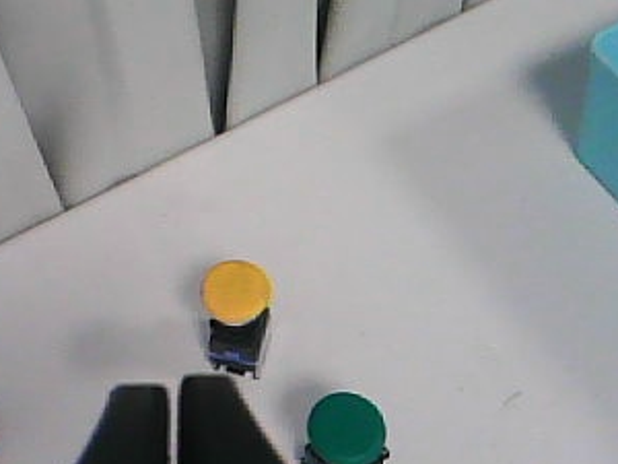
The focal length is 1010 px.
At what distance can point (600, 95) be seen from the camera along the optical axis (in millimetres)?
611

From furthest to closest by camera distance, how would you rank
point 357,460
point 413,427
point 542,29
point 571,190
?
point 542,29 > point 571,190 > point 413,427 > point 357,460

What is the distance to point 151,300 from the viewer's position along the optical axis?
24.81 inches

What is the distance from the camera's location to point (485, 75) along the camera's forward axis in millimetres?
720

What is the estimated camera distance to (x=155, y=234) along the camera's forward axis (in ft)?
2.150

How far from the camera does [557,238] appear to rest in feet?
2.131

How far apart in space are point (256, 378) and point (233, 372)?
1.4cm

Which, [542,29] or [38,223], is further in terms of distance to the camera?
[542,29]

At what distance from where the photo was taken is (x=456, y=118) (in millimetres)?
700

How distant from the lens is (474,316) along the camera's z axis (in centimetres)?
62.3

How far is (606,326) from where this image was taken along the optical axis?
2.027 ft

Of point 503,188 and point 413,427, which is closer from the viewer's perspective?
point 413,427

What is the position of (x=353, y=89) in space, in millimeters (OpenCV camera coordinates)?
(31, -100, 716)

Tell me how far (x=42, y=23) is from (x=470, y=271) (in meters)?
0.298

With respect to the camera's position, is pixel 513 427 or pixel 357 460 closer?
pixel 357 460

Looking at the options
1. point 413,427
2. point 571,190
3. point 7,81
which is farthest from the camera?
point 571,190

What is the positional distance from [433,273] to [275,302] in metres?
0.100

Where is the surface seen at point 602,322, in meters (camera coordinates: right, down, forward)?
(0.170, 0.052, 0.619)

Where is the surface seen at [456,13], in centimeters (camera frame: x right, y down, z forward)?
(10.7, -16.1, 75.2)

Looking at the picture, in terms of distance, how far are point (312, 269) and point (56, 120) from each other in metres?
0.185

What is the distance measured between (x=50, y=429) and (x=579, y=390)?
303mm

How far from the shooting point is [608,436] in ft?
1.910

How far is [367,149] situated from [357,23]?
85 mm
